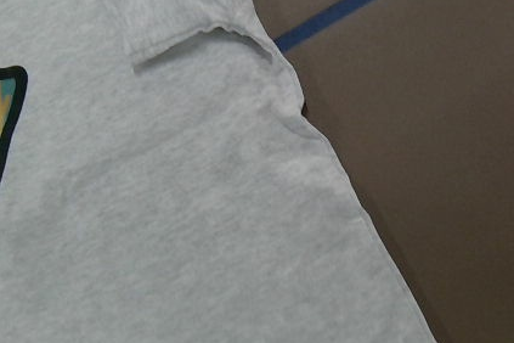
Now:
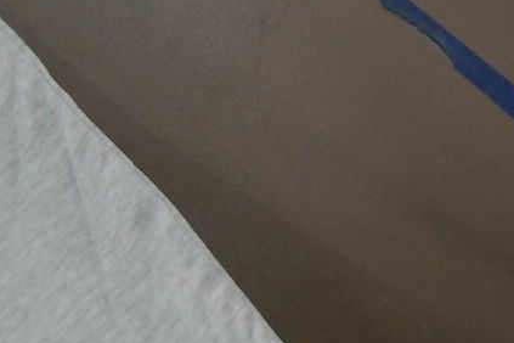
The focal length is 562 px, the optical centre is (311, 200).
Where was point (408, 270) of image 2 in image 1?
out of view
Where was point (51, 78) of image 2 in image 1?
[429, 326]
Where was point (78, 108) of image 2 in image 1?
out of view
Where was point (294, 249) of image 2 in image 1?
out of view
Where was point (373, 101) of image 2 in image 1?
out of view
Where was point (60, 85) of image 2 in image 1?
[436, 336]
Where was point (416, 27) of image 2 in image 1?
out of view
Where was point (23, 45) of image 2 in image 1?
[406, 284]
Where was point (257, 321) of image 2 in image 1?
out of view
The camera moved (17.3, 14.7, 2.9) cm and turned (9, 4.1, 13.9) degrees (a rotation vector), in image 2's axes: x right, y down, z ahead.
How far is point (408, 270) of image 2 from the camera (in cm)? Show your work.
In image 1: out of view, so can't triangulate
Estimated depth: about 20.2 cm
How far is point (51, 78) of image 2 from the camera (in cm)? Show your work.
In image 1: (429, 326)
Lens distortion: small
With the camera's turn undone = (429, 326) rotated by (-9, -4.1, -13.9) degrees = (431, 391)
Disparity in x = 431 - 51 = 380 px
Pixels from centre = 431 - 311 = 120 px
Depth = (focal length * move right - pixels from centre * move ahead) / disparity = (562 * 17.3 - 120 * 2.9) / 380 = (9722.6 - 348) / 380 = 9374.6 / 380 = 24.7 cm
